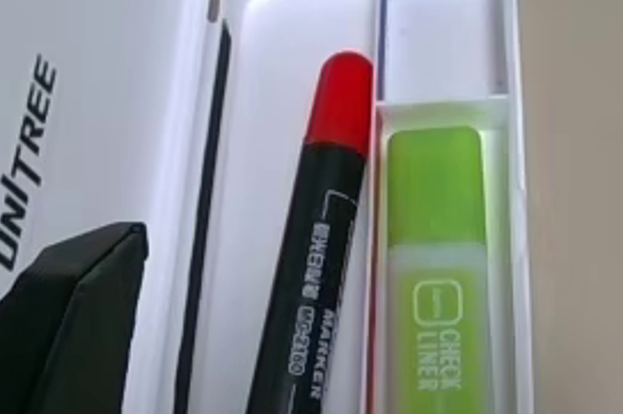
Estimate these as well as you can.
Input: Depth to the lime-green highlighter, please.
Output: 22.1 cm.
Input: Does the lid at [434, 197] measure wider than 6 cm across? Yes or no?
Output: No.
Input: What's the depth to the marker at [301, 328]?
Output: 22.3 cm.
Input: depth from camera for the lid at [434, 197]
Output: 23.6 cm.
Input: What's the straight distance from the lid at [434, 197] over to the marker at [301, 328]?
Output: 4.9 cm.
